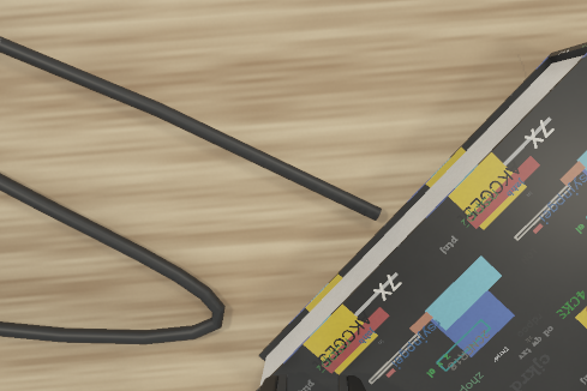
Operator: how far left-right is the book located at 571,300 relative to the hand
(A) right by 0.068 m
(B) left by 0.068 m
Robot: A
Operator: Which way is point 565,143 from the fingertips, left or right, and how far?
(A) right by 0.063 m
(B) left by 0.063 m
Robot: A
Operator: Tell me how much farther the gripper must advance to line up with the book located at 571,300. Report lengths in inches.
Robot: 0.2 in
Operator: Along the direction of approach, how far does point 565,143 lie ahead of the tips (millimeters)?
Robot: 5 mm
